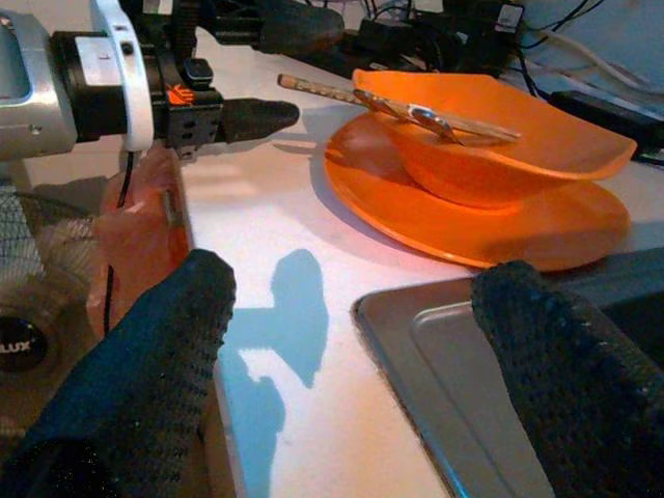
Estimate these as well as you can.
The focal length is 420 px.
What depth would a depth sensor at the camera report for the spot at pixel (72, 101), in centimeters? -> 19.2
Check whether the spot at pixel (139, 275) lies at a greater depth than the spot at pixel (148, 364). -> Yes.
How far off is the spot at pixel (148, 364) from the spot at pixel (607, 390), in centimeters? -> 6.9
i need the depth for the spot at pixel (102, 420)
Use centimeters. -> 5.4
